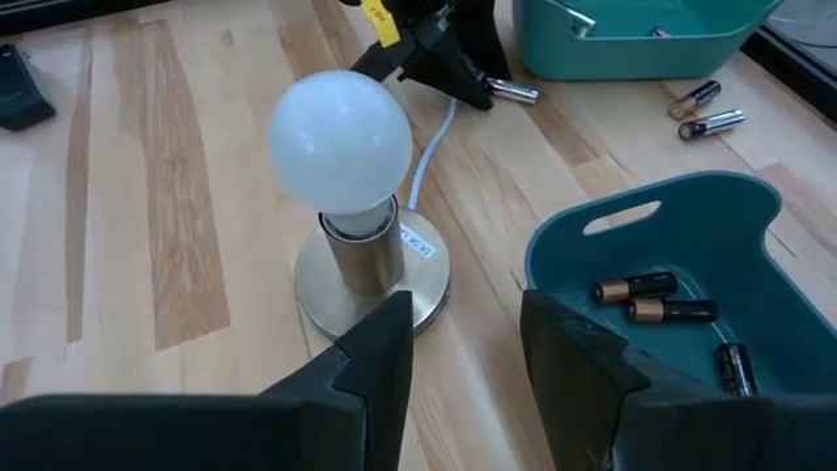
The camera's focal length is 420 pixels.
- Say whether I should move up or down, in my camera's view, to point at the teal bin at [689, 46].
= up
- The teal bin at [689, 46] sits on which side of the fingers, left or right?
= right
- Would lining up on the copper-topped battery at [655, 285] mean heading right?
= Yes.
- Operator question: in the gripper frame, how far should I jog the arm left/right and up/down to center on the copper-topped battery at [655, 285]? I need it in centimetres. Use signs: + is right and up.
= [13.1, -6.3]
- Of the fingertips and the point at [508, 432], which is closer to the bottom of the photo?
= The point at [508, 432].
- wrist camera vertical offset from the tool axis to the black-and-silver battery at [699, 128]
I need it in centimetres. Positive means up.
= 1.9
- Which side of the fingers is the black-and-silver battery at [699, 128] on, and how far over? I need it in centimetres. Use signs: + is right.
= 20.4
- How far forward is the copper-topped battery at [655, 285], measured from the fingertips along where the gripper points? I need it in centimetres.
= 13.5
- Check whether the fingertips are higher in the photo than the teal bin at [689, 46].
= No.
